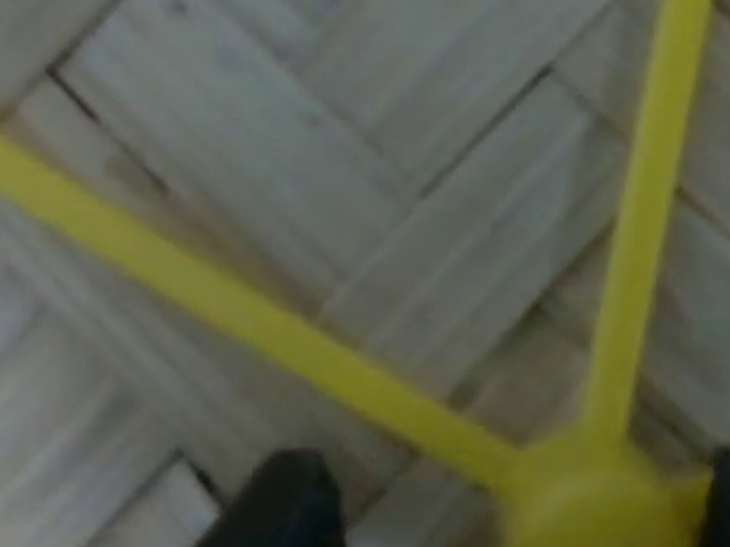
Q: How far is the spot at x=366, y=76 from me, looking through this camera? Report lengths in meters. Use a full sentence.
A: From where the picture was taken, the spot at x=366, y=76 is about 0.125 m away.
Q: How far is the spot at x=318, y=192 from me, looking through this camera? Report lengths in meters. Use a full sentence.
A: From where the picture was taken, the spot at x=318, y=192 is about 0.126 m away.
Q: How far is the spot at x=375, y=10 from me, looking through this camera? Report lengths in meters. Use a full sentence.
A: From where the picture was taken, the spot at x=375, y=10 is about 0.125 m away.
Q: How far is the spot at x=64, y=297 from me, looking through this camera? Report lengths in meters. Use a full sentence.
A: From where the picture was taken, the spot at x=64, y=297 is about 0.127 m away.
